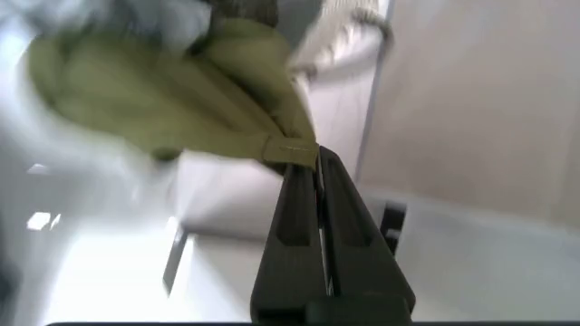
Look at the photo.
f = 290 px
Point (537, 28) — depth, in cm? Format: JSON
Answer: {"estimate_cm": 65.6}
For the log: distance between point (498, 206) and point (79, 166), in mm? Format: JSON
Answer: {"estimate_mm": 953}
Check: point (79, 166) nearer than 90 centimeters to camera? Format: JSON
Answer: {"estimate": true}
